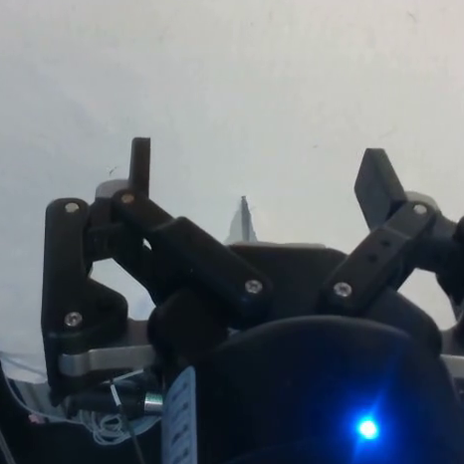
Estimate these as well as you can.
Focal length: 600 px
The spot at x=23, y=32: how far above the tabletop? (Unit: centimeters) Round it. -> approx. 0 cm
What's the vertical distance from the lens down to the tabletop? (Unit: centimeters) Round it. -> approx. 53 cm
